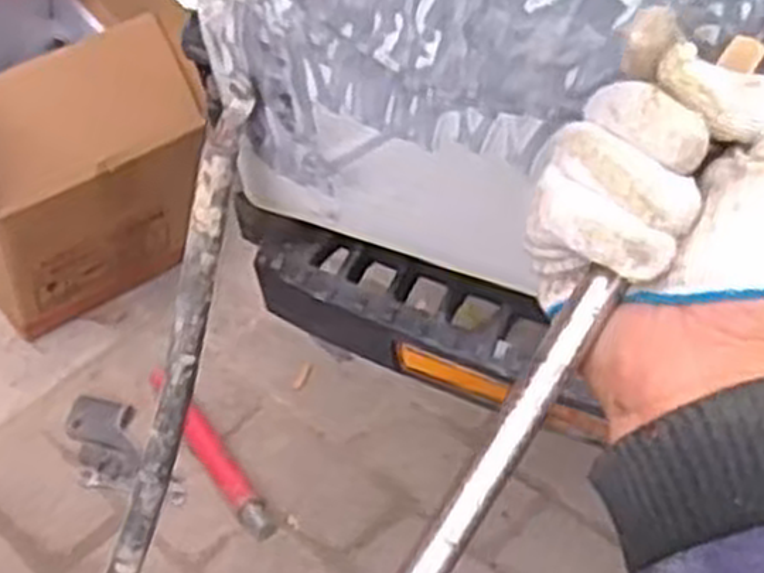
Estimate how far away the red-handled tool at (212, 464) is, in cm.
117.7
